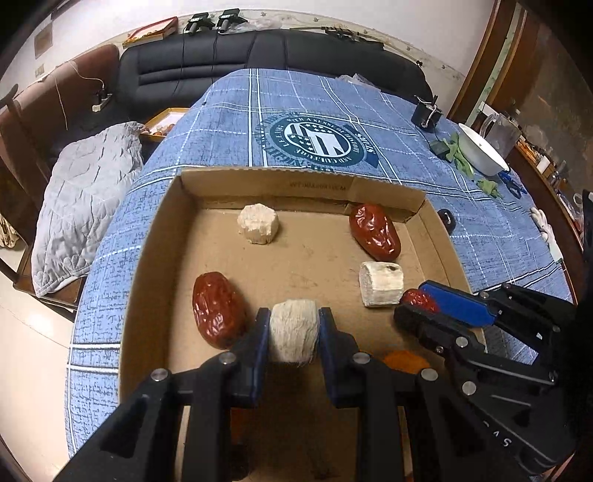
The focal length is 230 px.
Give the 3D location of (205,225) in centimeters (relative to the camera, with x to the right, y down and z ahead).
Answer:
(-6.3, -2.1, 15.5)

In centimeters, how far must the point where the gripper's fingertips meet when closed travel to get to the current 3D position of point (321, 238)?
6.3

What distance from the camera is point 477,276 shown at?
18.1 centimetres

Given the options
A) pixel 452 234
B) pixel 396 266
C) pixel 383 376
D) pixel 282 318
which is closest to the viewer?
pixel 383 376

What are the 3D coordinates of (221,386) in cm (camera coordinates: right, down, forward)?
(-2.3, 4.3, 6.3)

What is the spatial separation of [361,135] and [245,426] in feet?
1.10

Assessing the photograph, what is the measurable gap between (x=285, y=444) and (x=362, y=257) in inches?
5.31

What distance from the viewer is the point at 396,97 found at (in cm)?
44.2

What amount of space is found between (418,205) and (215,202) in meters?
0.17

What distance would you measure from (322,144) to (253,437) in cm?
27.8

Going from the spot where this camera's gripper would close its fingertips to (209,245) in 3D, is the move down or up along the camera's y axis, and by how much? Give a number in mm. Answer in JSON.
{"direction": "up", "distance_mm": 42}

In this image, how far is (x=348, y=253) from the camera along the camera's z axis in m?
0.16

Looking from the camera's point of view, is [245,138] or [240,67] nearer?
[245,138]

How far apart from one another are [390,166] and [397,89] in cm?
112.6

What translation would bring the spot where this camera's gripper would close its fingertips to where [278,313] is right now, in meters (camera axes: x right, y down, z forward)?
(-0.006, -0.008, -0.027)

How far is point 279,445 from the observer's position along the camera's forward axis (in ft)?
0.29

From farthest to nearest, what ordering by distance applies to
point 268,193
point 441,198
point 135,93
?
point 135,93 > point 441,198 > point 268,193

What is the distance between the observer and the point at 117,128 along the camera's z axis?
524 mm

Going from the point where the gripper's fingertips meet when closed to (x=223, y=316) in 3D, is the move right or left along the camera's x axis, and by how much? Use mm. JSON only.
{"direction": "left", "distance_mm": 33}

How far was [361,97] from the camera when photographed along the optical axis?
1.248ft

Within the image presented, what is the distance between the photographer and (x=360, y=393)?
64 millimetres

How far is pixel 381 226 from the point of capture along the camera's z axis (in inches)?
5.97

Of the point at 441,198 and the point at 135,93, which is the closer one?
the point at 441,198

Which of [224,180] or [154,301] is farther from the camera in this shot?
[224,180]

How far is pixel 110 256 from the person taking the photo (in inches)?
4.92

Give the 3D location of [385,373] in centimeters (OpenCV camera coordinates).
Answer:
(3.2, 4.1, 6.7)

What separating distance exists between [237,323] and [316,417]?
6.8 centimetres
